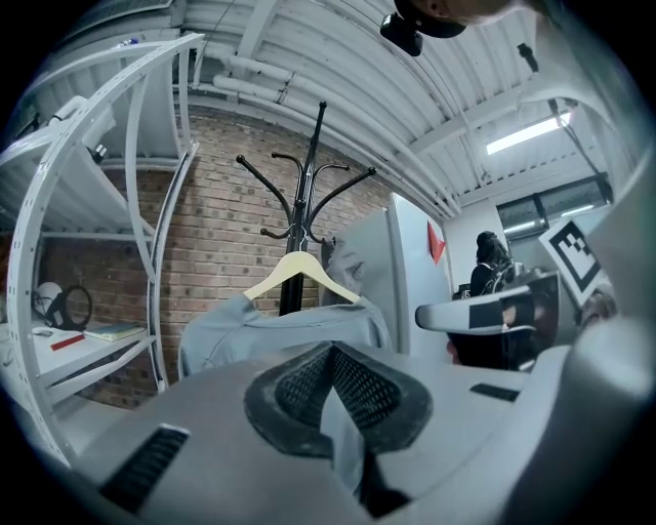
distance camera the surface at (358, 280)
Answer in cm. 44.8 cm.
Would you say the surface at (202, 163) sits under 40 cm away from the camera? No.
The surface at (298, 122) — depth, in cm? 104.1 cm.
Would you say the surface at (222, 323) sits under 10 cm away from the camera? No.
Find the distance between the surface at (432, 346) and the camera. Answer in cm. 48.9 cm.
